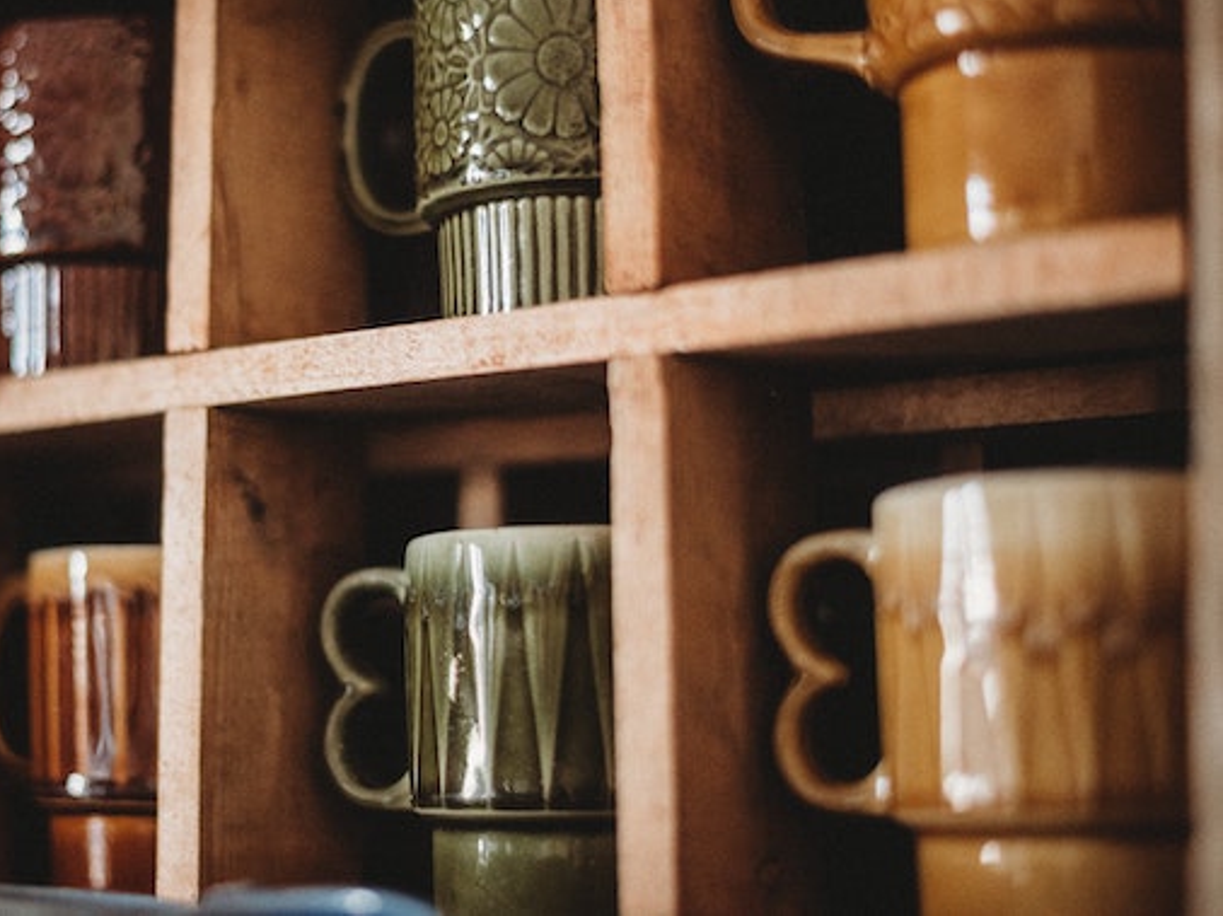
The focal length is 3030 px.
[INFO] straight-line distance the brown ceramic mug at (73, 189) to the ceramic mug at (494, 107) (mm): 156
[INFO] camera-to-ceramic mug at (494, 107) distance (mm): 846
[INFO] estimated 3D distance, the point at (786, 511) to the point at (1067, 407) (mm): 82
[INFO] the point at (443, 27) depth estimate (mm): 862
